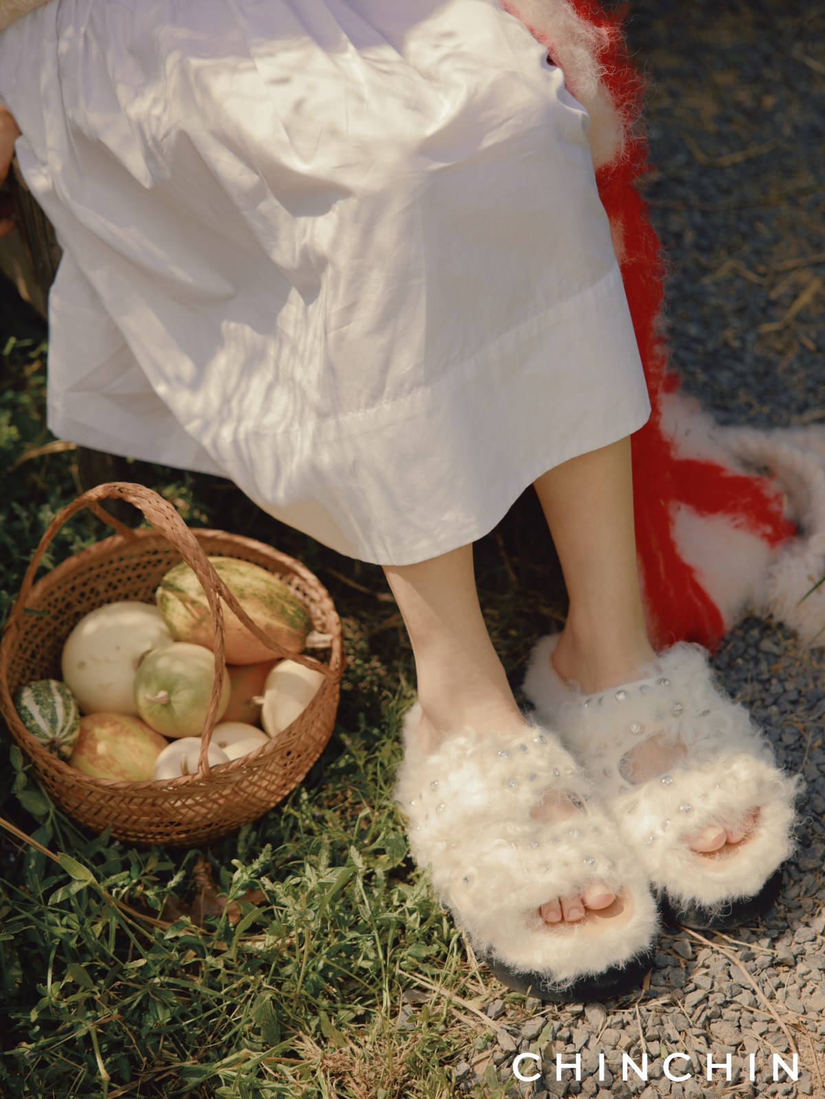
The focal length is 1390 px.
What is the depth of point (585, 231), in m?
0.830
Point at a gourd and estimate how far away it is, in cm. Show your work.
Pixel: (252, 599)
Edges: (155, 592), (327, 634)
Size in the image = sqrt((327 - 155)^2 + (634 - 592)^2) = 177 px
True size: about 12.7 cm
Depth = focal length * true size / size in the image = 1390 * 12.7 / 177 = 99.7 cm
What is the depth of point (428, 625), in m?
0.890
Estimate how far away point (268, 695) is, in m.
0.985
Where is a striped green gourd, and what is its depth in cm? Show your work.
Pixel: (49, 715)
Edges: (32, 682), (71, 754)
Size in the image = sqrt((71 - 32)^2 + (754 - 682)^2) = 82 px
True size: about 5.5 cm
Depth = focal length * true size / size in the image = 1390 * 5.5 / 82 = 93.2 cm
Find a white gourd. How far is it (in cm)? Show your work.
Pixel: (110, 655)
Edges: (80, 711), (142, 603)
Size in the image = sqrt((142 - 80)^2 + (711 - 603)^2) = 125 px
True size: about 8.9 cm
Depth = focal length * true size / size in the image = 1390 * 8.9 / 125 = 99.0 cm
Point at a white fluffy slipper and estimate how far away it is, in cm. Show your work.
Pixel: (525, 860)
Edges: (410, 710), (624, 989)
Size in the image = sqrt((624 - 410)^2 + (989 - 710)^2) = 352 px
True size: about 21.8 cm
Depth = focal length * true size / size in the image = 1390 * 21.8 / 352 = 86.1 cm
